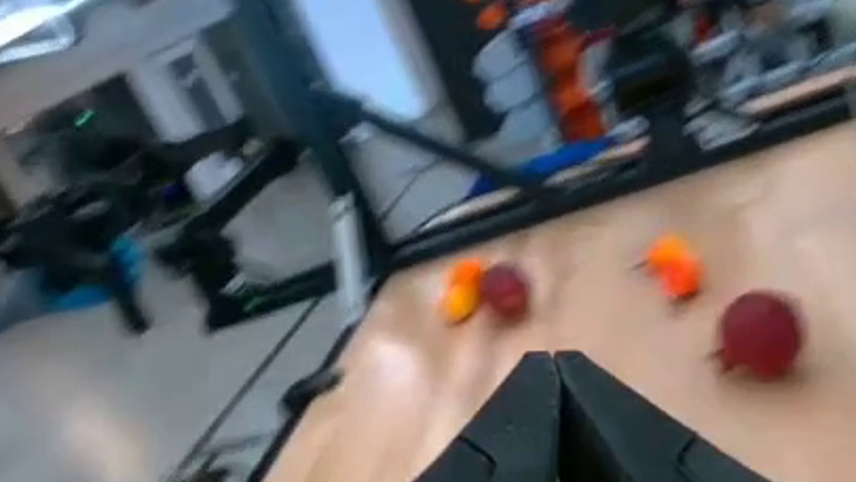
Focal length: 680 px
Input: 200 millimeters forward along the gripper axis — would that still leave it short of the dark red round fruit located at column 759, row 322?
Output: yes
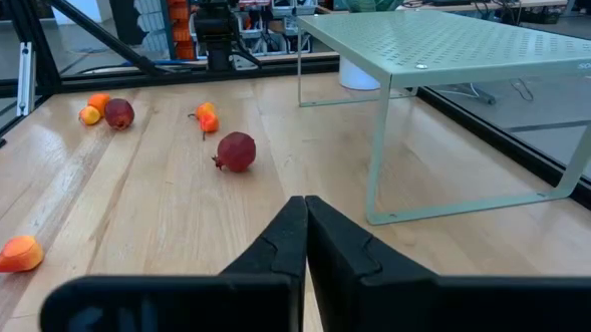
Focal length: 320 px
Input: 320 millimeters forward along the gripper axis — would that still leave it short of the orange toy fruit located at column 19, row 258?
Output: no
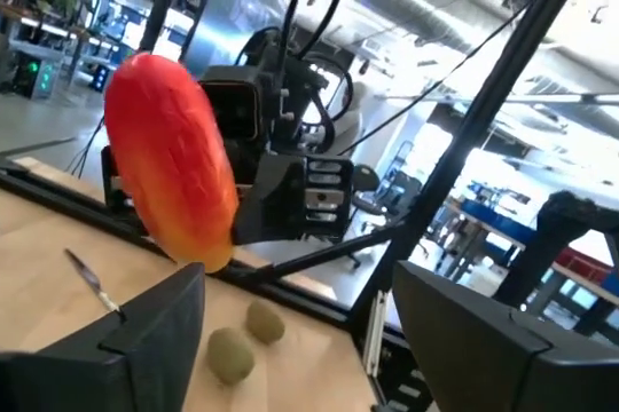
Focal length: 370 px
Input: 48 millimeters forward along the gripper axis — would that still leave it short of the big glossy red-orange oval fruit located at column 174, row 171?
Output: yes
